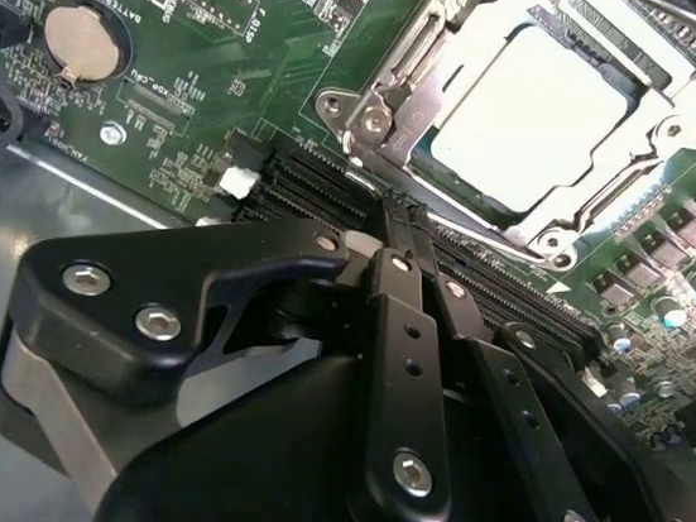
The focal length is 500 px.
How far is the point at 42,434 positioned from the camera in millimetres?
76

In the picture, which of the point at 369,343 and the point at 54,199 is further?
the point at 54,199

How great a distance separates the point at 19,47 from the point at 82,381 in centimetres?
12.2

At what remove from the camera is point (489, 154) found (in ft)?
0.468

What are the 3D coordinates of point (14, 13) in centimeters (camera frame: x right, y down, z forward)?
(-9.1, -6.8, 13.8)

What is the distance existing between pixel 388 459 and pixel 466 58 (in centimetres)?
10.5

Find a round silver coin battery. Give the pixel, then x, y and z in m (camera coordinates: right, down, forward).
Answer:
(80, 39), at (-0.072, -0.060, 0.135)

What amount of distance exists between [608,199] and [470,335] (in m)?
0.076

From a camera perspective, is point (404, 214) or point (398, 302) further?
point (404, 214)

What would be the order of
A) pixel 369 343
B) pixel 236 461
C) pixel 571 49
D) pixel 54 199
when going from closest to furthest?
pixel 236 461 → pixel 369 343 → pixel 571 49 → pixel 54 199

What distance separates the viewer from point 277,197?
159 mm

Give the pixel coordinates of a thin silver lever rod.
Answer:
(665,5)

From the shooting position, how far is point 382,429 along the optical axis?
67 mm

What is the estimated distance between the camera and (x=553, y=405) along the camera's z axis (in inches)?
4.03

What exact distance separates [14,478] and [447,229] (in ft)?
0.796

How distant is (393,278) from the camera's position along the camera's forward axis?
11.3 cm

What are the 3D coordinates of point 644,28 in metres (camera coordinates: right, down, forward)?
(0.077, -0.060, 0.126)

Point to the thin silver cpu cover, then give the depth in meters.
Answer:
[660,134], 0.136 meters

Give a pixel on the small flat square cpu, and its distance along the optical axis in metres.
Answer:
(534, 114), 0.134 metres

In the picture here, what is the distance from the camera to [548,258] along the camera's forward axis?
0.542 ft

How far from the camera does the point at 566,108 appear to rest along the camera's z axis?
133mm
